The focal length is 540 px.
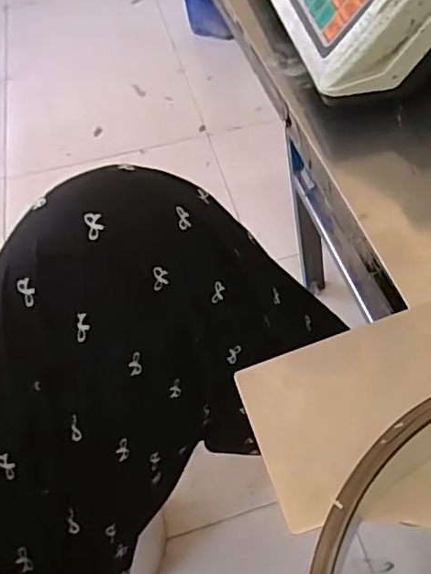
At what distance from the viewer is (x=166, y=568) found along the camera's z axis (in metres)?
0.94

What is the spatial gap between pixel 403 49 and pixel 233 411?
0.29 m

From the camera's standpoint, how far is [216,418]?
0.44 metres

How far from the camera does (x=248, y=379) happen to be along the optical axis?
27.0 centimetres

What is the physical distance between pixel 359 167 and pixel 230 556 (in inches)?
30.20

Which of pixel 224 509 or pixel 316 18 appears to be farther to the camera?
pixel 224 509

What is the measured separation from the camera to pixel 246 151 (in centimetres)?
180.6

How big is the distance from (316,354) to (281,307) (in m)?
0.16

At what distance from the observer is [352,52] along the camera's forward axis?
1.187 feet

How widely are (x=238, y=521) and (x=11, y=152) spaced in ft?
5.18

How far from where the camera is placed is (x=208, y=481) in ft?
3.22

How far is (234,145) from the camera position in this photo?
182.1 centimetres

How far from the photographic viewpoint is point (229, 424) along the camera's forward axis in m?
0.45

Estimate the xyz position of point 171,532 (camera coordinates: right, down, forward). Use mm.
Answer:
(-72, 444, 958)

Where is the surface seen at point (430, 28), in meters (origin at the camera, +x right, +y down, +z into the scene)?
(0.141, -0.164, 0.348)

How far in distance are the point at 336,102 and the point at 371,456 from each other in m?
0.28

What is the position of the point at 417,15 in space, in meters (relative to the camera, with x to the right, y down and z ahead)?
(0.130, -0.168, 0.342)

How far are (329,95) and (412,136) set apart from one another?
0.252ft

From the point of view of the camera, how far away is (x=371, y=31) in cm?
35.3
